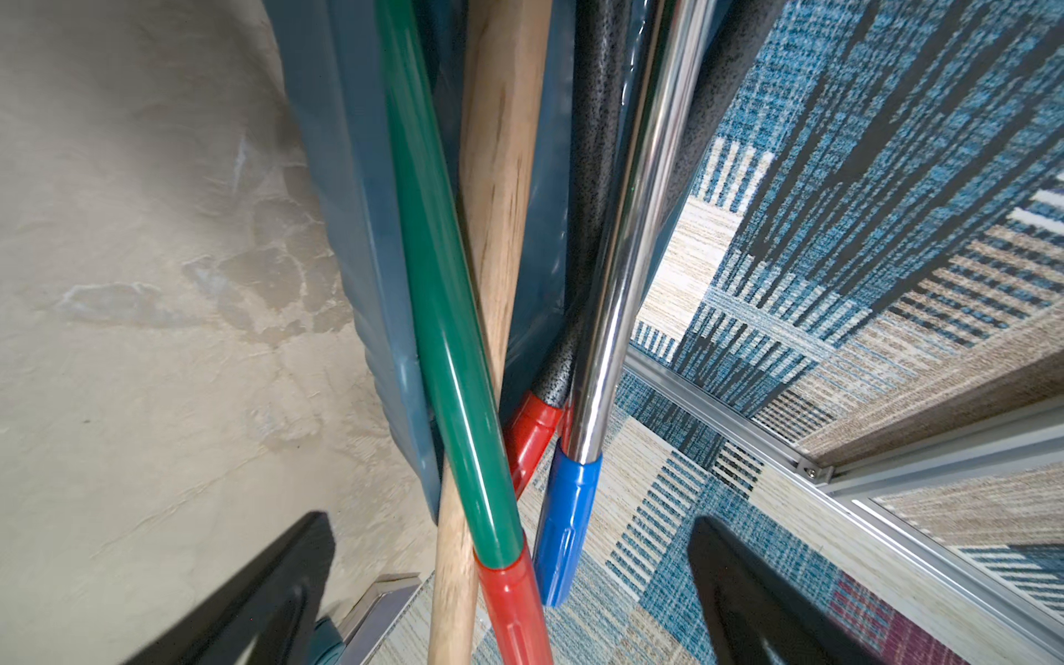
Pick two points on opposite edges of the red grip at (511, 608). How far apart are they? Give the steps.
Real size ~ 2.4 cm
Edges: (488, 614), (540, 602)
Size in pixels = sqrt((540 - 488)**2 + (614 - 602)**2) = 53 px
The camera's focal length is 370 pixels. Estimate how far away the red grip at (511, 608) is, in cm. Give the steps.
Distance = focal length * real size / size in pixels = 370 * 2.4 / 53 = 16.8 cm
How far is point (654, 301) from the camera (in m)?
0.571
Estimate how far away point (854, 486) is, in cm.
48.6
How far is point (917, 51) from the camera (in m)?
0.229
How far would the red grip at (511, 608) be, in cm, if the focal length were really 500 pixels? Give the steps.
Distance = focal length * real size / size in pixels = 500 * 2.4 / 53 = 22.6 cm
